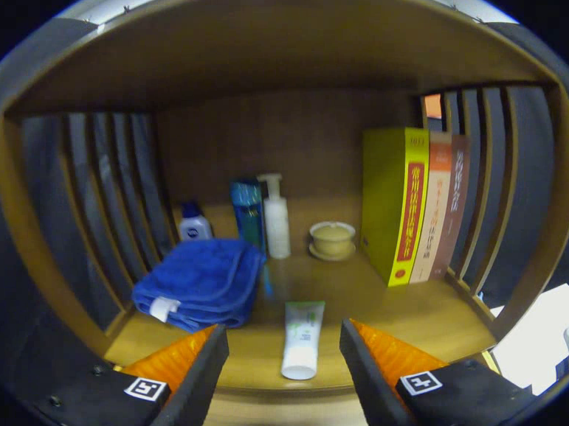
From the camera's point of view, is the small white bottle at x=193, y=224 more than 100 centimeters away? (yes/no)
No.
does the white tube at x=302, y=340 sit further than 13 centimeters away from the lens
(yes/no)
Yes.
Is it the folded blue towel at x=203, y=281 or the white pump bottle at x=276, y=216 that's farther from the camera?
The white pump bottle.
